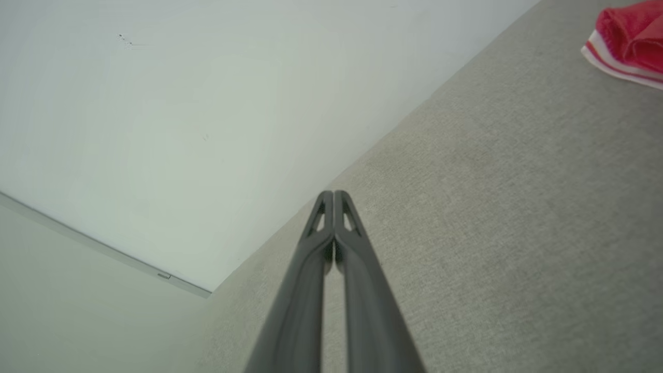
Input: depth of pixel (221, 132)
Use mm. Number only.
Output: 649
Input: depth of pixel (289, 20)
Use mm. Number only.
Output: 516
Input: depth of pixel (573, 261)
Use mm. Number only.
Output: 141
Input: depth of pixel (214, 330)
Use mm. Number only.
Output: 460
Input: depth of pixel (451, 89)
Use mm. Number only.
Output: 354
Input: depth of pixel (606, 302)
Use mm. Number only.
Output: 122
